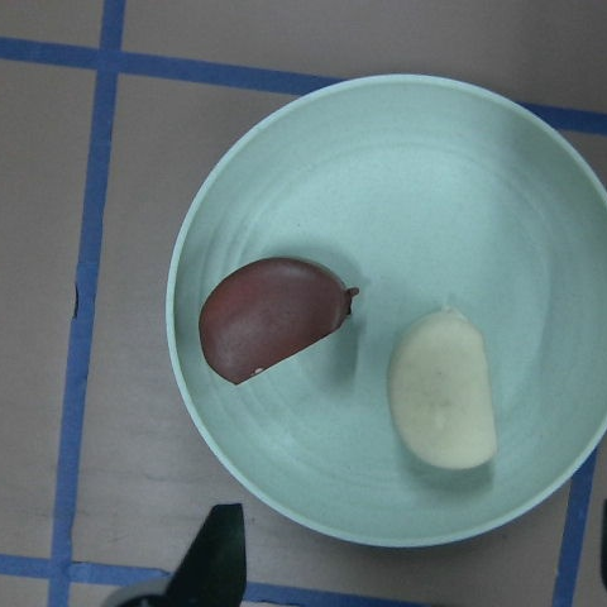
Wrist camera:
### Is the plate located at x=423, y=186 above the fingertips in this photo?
Yes.

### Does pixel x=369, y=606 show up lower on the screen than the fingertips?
Yes.

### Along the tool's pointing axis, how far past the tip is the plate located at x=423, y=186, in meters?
I'd say 0.116 meters.

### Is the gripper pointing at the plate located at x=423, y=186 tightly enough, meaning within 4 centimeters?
No

